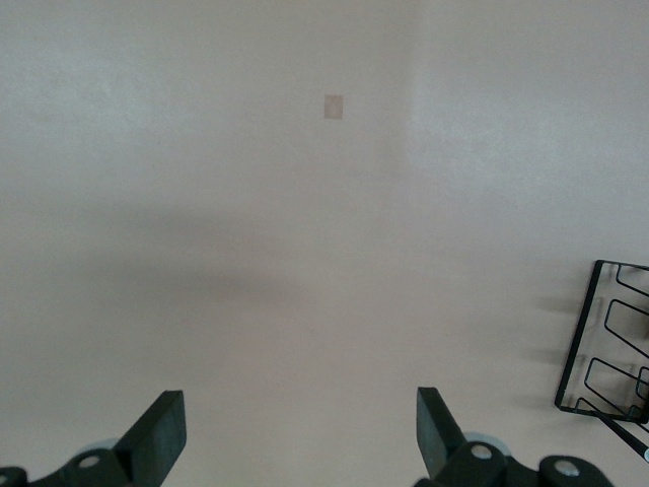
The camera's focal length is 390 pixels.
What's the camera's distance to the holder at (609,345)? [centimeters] About 55.9 cm from the camera.
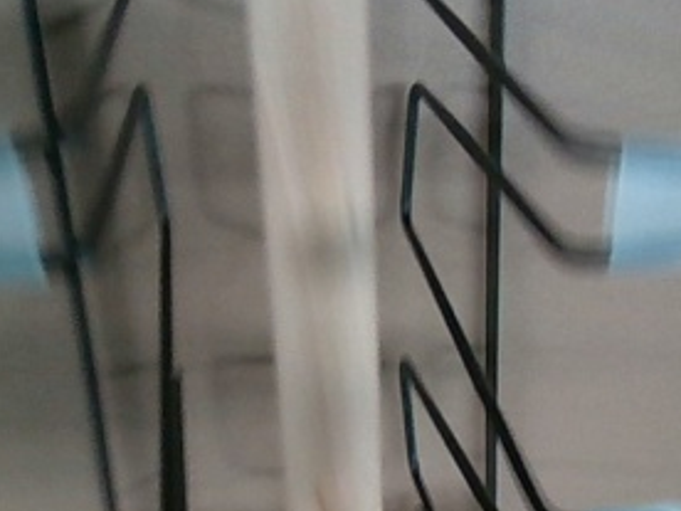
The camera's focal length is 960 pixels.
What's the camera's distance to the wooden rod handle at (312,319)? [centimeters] About 12.5 cm from the camera.
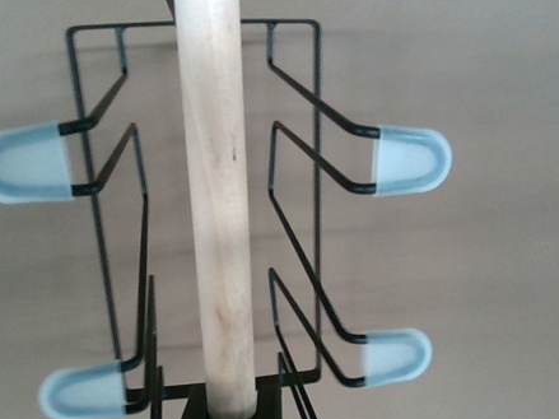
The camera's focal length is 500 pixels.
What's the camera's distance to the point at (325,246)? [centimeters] About 38.5 cm from the camera.
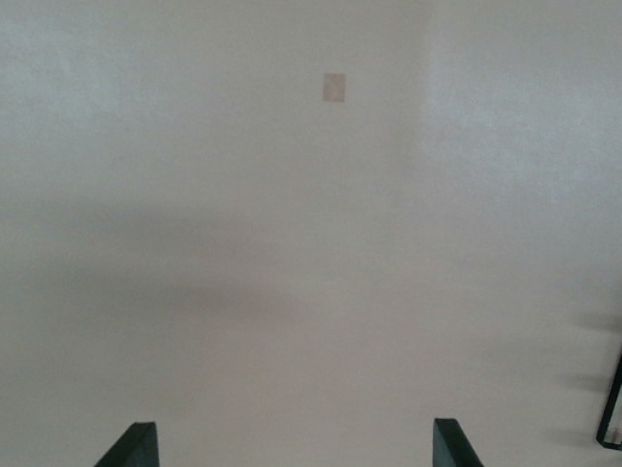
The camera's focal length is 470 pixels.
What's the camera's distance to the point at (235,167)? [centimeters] About 53.3 cm from the camera.
